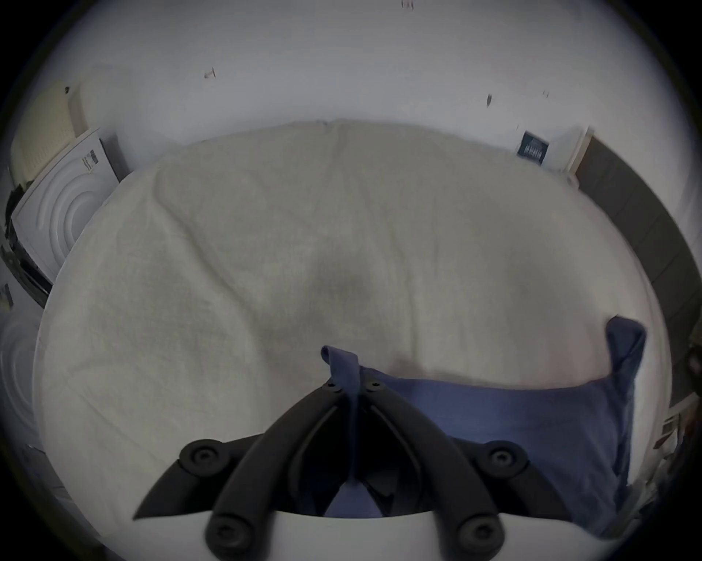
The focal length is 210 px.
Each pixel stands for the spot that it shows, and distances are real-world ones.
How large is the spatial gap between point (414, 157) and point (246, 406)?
1.547ft

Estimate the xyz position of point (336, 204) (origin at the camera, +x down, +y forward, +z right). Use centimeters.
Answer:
(-9.8, 25.4, -1.9)

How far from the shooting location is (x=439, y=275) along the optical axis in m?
0.200

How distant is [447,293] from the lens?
189 mm

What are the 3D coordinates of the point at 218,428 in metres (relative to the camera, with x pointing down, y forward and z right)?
(0.114, 0.113, -0.103)

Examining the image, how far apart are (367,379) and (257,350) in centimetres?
10.1

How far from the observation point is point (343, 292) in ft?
0.603

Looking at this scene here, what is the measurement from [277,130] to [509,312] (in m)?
0.675

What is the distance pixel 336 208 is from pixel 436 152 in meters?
0.341

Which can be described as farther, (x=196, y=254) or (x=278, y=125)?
(x=278, y=125)

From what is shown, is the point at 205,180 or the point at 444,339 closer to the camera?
the point at 444,339

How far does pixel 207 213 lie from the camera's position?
0.800 feet

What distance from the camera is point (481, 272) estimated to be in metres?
0.206

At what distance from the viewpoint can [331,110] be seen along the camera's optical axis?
545mm

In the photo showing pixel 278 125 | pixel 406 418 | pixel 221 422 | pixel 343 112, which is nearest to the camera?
pixel 406 418

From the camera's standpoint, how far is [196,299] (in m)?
0.171

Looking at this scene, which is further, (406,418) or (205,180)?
(205,180)

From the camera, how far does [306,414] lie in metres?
0.068

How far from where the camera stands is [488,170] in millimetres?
384

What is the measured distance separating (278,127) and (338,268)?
58.4 cm

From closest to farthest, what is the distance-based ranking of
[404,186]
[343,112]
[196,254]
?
[196,254], [404,186], [343,112]

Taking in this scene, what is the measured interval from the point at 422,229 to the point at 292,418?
231 mm

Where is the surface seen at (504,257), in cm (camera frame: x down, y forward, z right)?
(-3.1, 22.2, 19.8)
